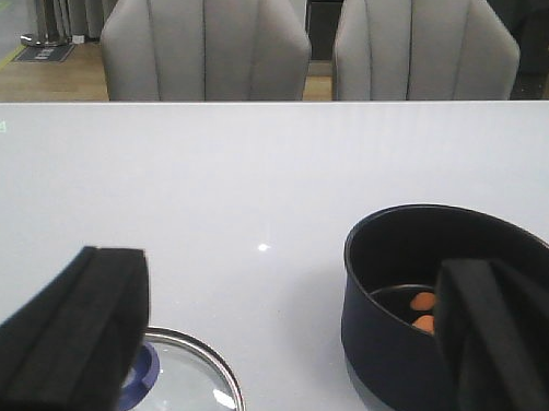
<question>How far into the scene is point (287, 60), counting from the camera? A rough figure will do.</question>
<answer>1220mm from the camera.</answer>
<question>Estimate the real-world distance between point (459, 59) and point (360, 396). A rough figure will do.</question>
<answer>Somewhere around 1112mm.</answer>
<question>Tell me the distance between point (319, 357) and point (121, 100). A rough figure will do.</question>
<answer>About 925mm.</answer>
<question>Guess how far point (121, 100) is from the lens. A rough figure will do.</question>
<answer>Its depth is about 1193mm.</answer>
